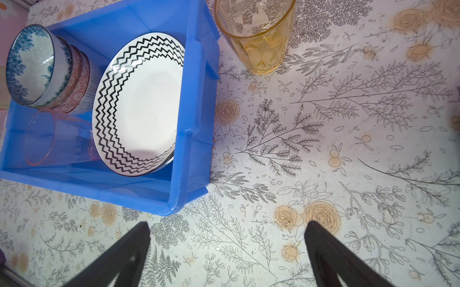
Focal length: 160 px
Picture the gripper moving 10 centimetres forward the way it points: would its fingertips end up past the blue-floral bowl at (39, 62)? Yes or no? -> No
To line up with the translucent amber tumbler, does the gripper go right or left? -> Right
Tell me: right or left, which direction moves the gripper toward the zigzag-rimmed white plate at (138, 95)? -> Left
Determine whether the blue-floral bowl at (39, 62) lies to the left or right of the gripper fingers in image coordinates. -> Left
